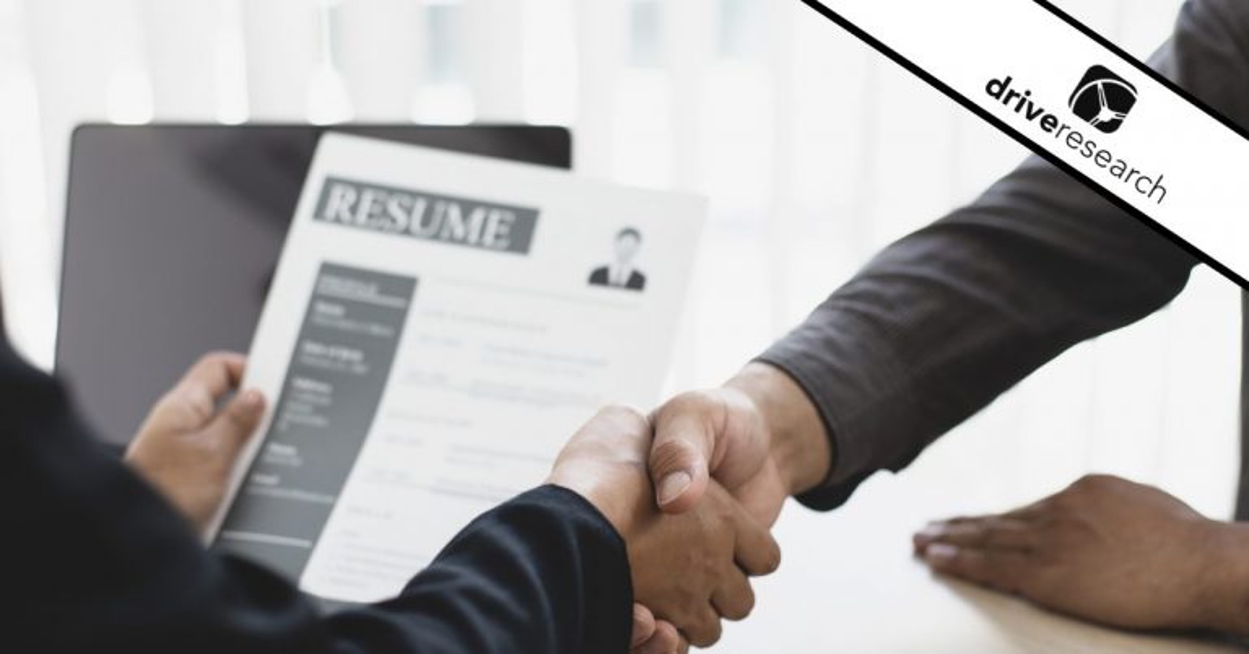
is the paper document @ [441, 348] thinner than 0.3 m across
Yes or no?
Yes.
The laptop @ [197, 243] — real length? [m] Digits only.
0.32
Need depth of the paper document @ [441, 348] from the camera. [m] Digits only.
1.23
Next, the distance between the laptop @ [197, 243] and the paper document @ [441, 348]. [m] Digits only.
0.20
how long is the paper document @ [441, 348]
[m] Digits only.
0.30
